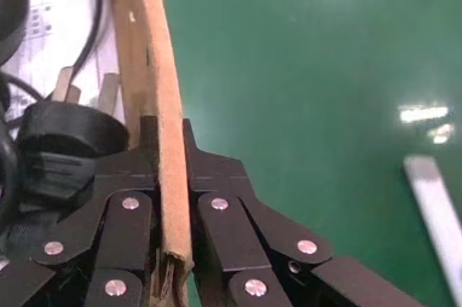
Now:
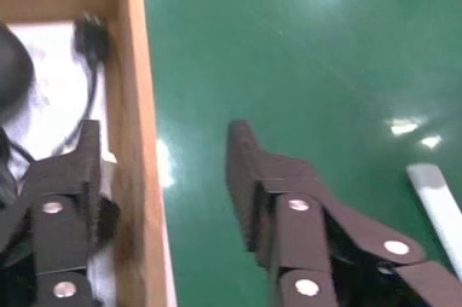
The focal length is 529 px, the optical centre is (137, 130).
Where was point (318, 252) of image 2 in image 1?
on the gripper
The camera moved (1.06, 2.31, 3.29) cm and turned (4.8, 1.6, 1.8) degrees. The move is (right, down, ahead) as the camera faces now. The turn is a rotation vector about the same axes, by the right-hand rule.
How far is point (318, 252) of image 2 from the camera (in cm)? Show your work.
Same point in image 1: it moves with the camera, so can't triangulate
Estimated depth ≈ 9.7 cm
